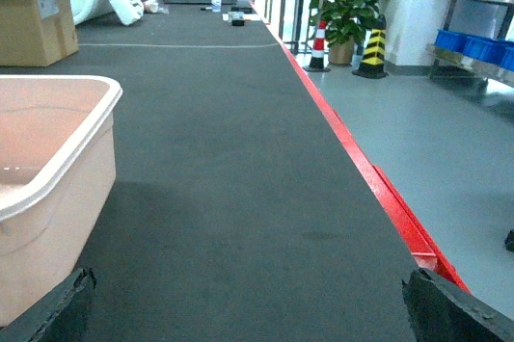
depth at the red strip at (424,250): 17.5 inches
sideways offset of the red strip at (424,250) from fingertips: right 9.2 inches
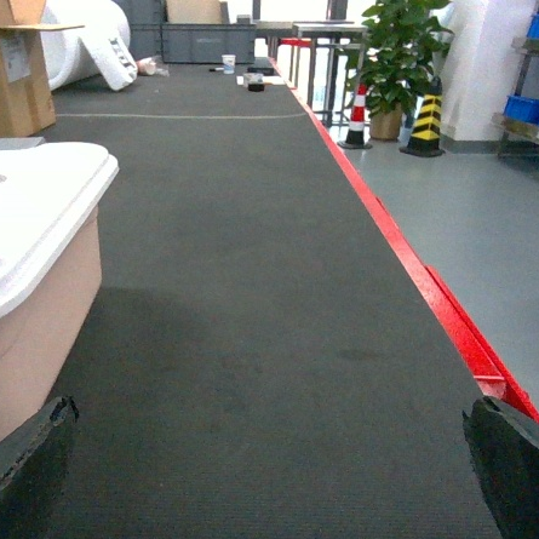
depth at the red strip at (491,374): 17.4 inches
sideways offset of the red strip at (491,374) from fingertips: right 9.1 inches
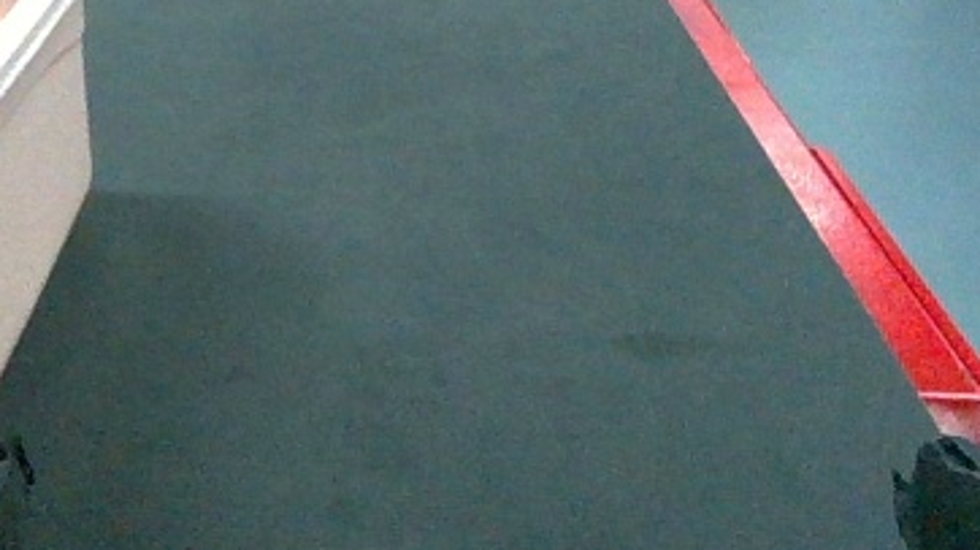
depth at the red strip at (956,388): 17.5 inches
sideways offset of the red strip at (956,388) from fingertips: right 9.2 inches
